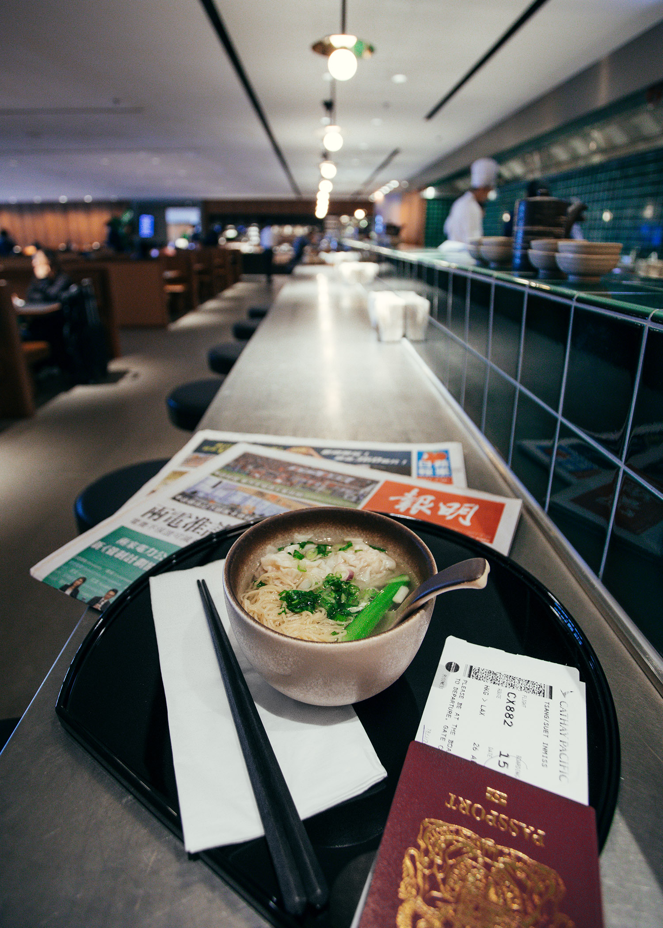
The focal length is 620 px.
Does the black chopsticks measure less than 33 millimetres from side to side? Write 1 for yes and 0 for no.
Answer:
1
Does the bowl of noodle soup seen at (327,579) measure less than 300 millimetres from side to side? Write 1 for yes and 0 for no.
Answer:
1
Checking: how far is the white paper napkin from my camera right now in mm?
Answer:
334 millimetres
